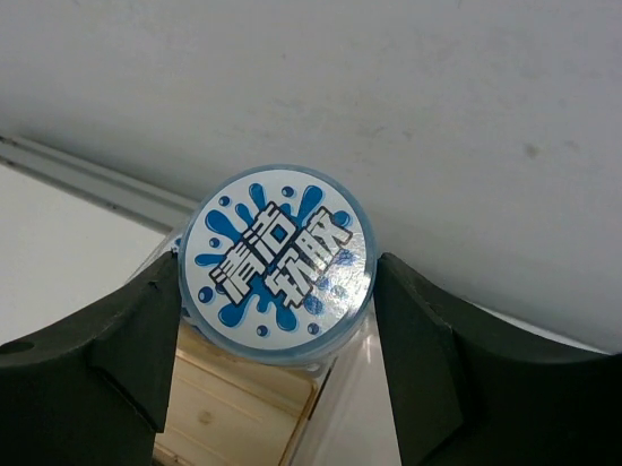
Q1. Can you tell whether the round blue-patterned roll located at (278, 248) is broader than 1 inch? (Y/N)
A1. Y

